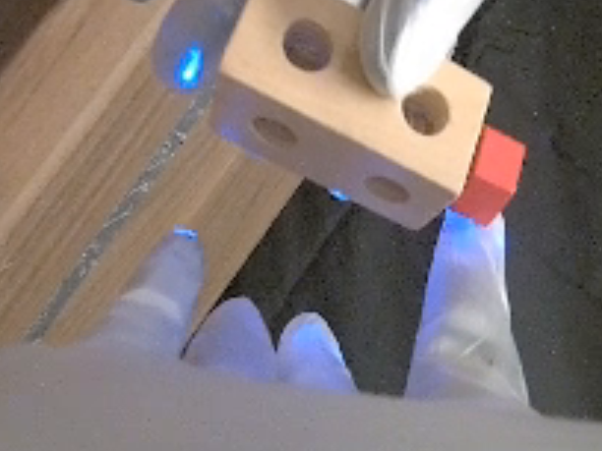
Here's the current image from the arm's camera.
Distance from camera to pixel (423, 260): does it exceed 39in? No.
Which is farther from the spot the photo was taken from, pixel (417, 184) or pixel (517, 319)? Pixel (517, 319).
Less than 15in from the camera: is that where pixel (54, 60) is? Yes.
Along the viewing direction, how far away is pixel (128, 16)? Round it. 12in.
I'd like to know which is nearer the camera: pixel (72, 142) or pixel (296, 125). Pixel (296, 125).
